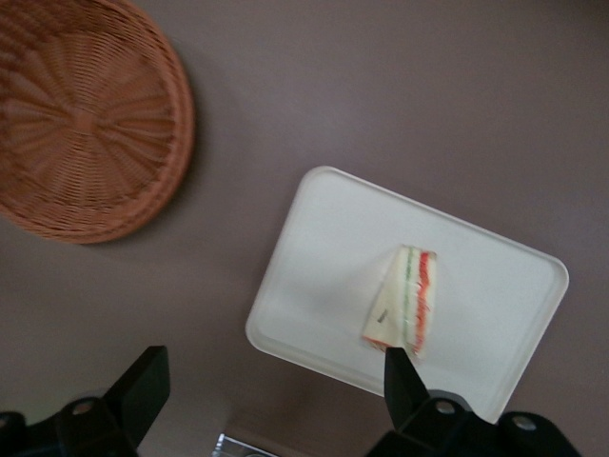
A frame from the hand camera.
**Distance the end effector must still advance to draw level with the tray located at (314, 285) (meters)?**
0.331 m

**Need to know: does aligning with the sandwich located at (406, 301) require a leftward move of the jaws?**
no

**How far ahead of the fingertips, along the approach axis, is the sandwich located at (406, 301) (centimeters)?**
32.2 cm

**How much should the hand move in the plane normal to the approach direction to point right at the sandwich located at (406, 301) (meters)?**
right by 0.148 m and down by 0.094 m

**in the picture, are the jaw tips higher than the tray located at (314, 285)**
no

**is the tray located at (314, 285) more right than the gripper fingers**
yes

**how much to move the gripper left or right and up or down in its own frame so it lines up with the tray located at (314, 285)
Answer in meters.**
right by 0.024 m and down by 0.073 m

